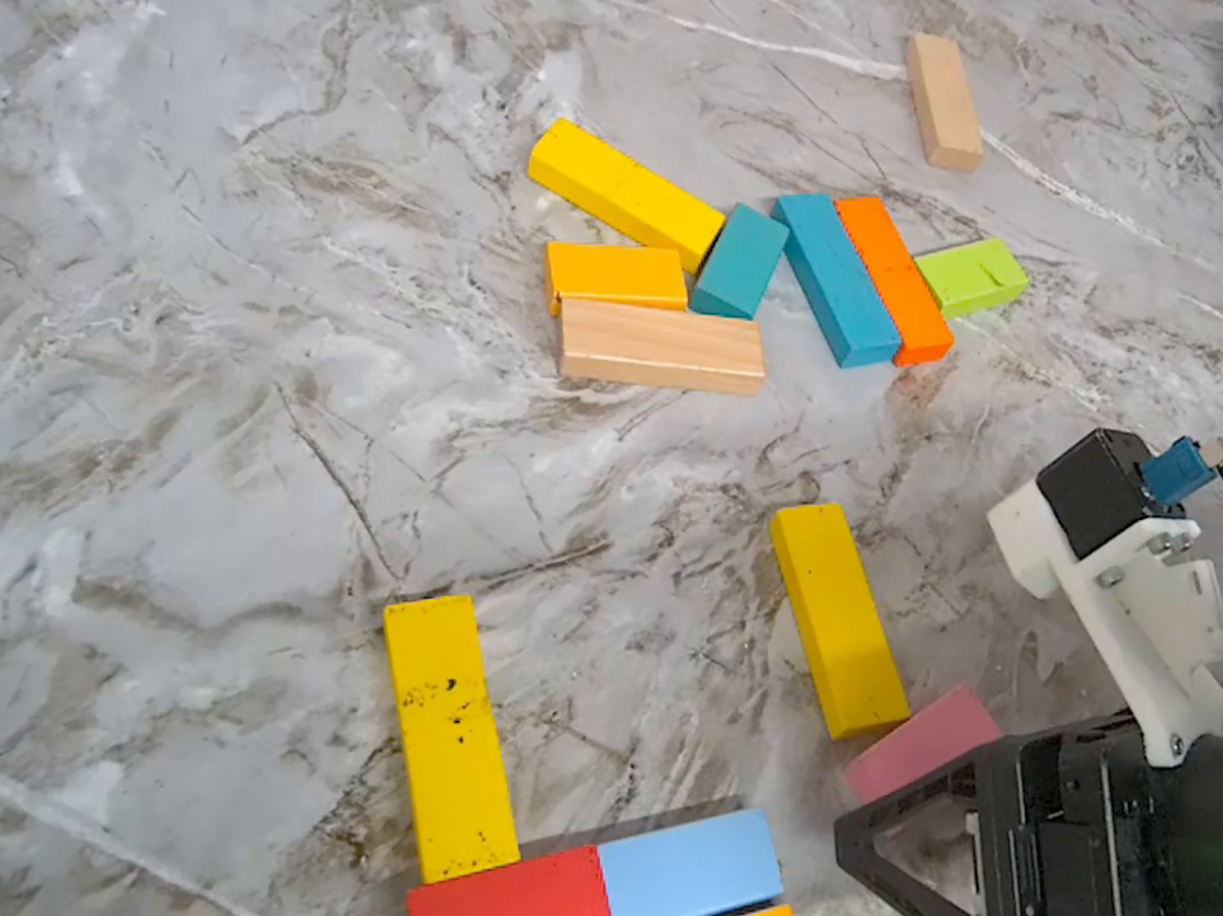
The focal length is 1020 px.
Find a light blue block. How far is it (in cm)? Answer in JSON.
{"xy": [678, 875], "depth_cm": 33.5}
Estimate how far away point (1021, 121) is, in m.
0.61
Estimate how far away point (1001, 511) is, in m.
0.32
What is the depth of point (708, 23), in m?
0.57
